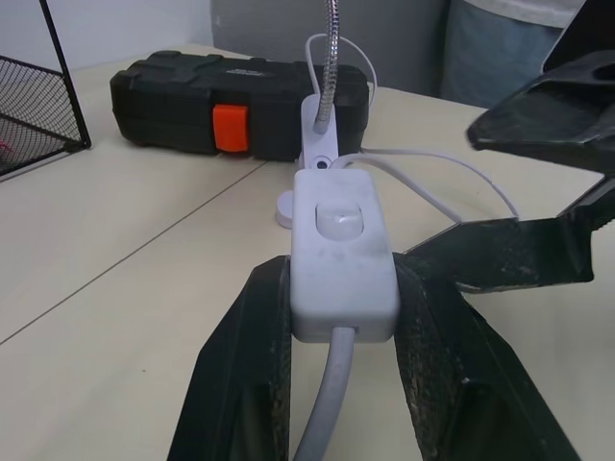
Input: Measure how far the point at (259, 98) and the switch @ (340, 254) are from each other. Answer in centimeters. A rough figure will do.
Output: 27 centimetres
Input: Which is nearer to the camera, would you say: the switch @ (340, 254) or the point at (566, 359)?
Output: Going with the switch @ (340, 254).
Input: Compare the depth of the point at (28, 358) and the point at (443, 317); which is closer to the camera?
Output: The point at (443, 317) is closest.
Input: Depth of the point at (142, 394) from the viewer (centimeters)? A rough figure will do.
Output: Close to 17 centimetres.
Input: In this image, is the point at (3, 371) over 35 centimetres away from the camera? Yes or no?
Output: no
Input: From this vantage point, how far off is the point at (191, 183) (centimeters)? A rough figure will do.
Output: I'd estimate 33 centimetres.
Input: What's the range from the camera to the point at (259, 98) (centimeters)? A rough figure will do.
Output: Close to 33 centimetres.
